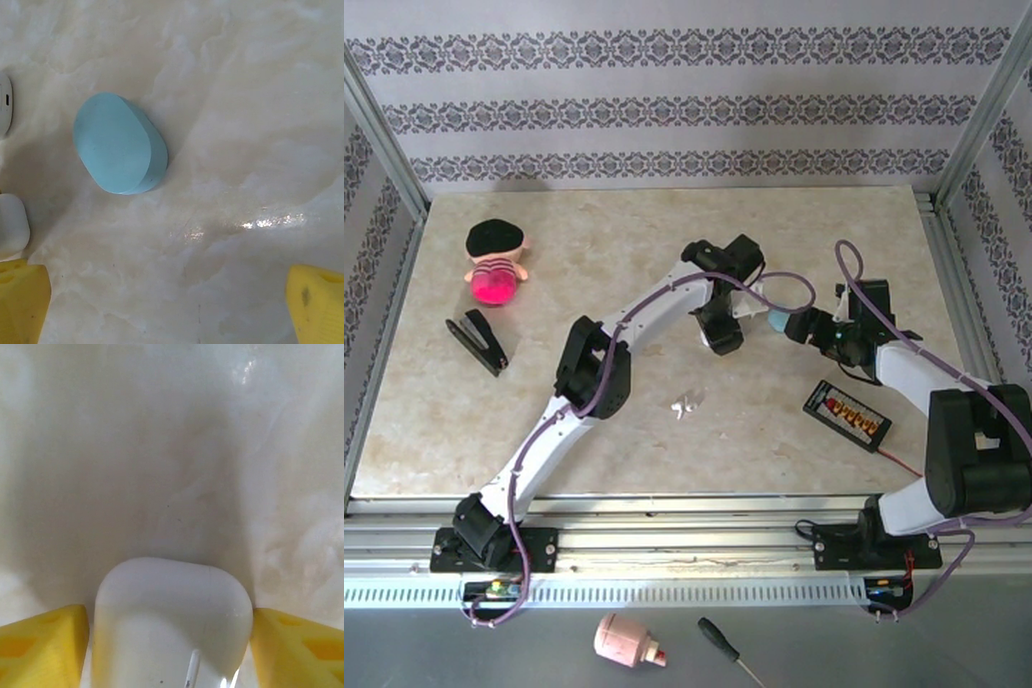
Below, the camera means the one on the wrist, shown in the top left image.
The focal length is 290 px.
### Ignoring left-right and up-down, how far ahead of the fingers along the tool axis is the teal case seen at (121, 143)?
about 6.9 cm

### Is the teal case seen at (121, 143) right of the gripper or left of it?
left

